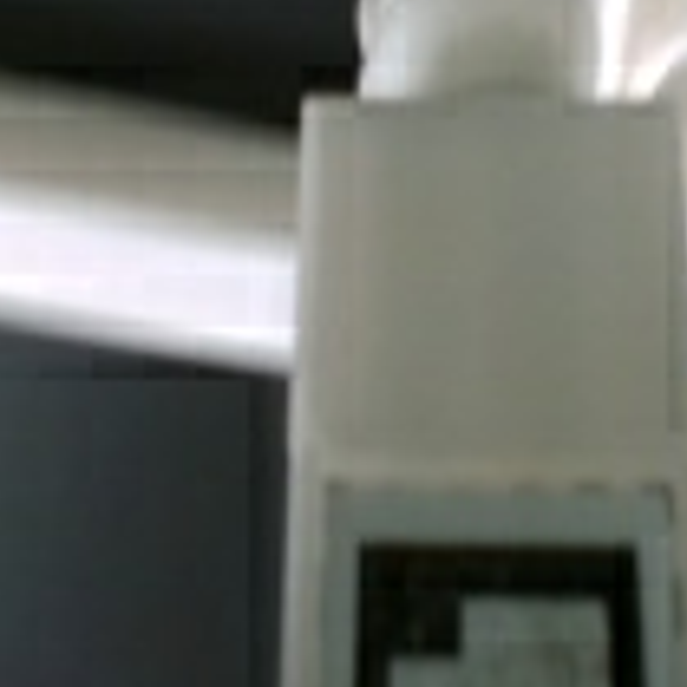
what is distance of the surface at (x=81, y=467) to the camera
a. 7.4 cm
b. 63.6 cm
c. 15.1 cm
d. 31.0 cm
d
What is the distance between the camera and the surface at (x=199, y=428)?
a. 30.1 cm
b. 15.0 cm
a
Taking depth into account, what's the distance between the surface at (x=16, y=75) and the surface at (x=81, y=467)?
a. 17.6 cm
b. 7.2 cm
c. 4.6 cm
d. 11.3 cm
b
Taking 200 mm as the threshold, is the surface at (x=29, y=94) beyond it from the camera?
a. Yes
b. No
a
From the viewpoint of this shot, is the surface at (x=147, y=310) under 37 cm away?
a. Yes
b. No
a
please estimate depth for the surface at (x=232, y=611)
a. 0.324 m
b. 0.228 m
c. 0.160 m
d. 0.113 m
a
